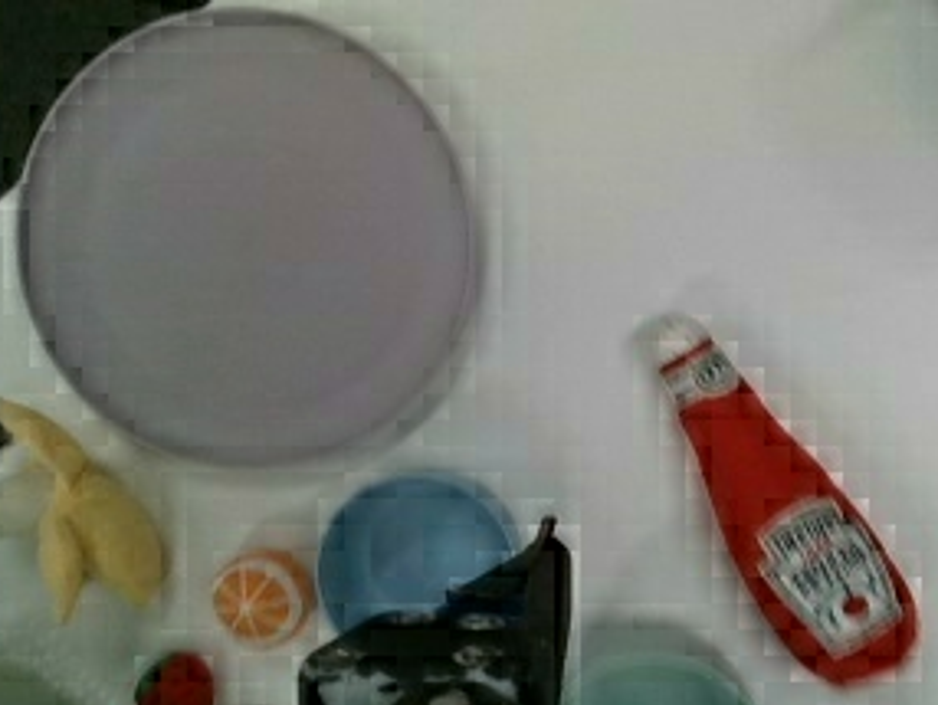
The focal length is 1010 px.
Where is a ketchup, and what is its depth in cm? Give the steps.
Position in the image: (818, 568)
Opposite edges: (723, 531), (821, 465)
Size in pixels = sqrt((821 - 723)^2 + (531 - 465)^2) = 118 px
Physical size ≈ 6.1 cm
Depth = focal length * physical size / size in pixels = 1010 * 6.1 / 118 = 52.2 cm
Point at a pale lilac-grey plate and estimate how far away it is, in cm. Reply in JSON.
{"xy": [227, 378], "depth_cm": 52.2}
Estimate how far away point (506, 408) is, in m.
0.543
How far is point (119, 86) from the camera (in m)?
0.513
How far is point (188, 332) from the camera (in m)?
0.522
